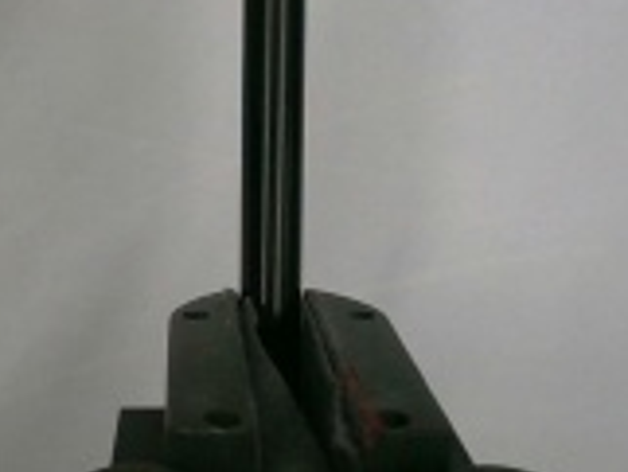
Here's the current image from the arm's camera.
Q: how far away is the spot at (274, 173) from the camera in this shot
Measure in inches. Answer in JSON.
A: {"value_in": 3.7}
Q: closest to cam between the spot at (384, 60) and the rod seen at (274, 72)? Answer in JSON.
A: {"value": "rod seen at (274, 72)"}
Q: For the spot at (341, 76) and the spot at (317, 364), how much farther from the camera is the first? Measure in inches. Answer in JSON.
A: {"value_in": 2.6}
